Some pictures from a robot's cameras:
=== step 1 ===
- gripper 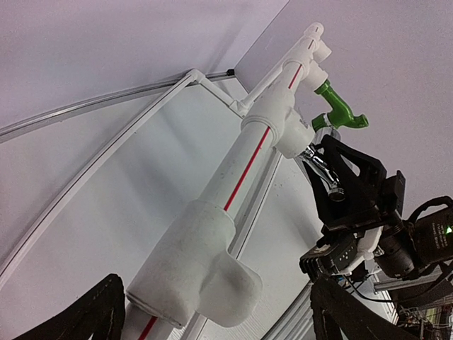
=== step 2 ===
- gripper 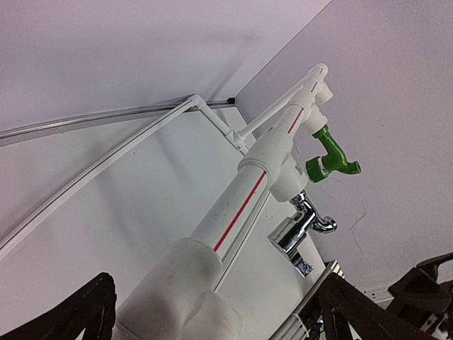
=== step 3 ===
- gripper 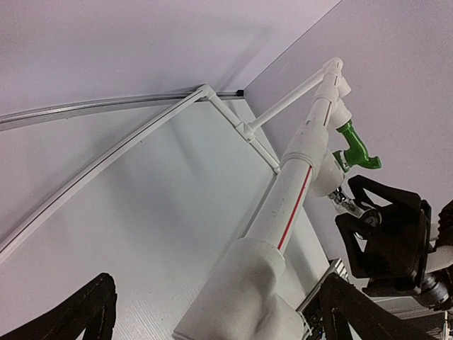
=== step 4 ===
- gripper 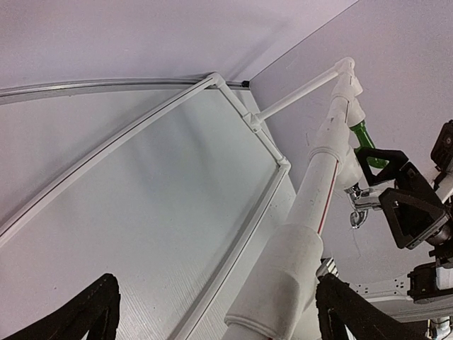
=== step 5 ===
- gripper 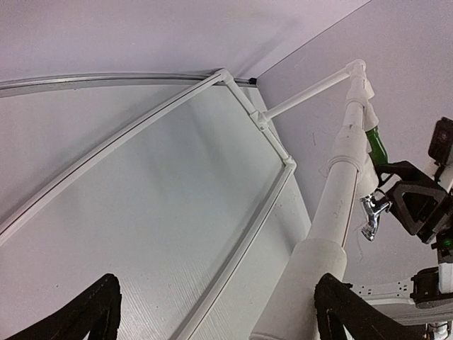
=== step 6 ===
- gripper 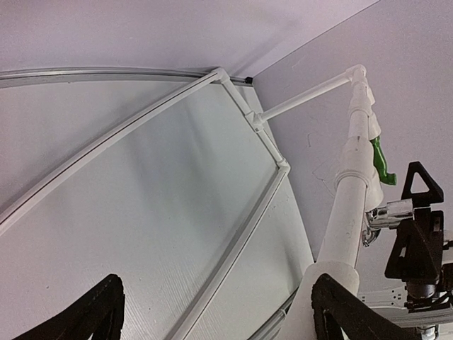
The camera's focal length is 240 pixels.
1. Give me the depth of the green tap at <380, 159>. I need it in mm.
293 mm
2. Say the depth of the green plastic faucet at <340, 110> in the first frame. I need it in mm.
309 mm
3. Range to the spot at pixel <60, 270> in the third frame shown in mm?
337 mm
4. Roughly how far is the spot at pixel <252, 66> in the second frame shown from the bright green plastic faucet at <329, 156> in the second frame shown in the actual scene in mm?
551 mm
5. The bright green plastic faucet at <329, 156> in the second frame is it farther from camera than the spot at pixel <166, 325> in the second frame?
yes
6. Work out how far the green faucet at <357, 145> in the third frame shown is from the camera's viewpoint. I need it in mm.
304 mm
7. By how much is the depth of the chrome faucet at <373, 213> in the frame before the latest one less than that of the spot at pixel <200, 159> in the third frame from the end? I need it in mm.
372 mm
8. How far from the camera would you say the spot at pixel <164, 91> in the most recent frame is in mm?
562 mm
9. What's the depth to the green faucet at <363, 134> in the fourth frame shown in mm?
306 mm
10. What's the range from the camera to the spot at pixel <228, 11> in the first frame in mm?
562 mm
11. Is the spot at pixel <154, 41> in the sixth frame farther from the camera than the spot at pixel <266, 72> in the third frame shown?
no
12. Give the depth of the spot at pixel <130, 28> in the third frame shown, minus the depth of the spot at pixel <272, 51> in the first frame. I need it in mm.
-366 mm
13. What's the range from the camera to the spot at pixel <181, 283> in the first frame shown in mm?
96 mm
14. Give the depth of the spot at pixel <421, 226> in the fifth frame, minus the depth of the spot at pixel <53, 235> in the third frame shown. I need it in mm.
-146 mm
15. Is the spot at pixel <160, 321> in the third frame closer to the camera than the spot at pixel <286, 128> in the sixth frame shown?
yes
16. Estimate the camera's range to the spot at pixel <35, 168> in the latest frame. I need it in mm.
329 mm
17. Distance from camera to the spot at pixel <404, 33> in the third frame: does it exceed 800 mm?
no
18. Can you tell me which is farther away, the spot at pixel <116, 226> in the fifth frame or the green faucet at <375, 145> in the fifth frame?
the spot at pixel <116, 226> in the fifth frame
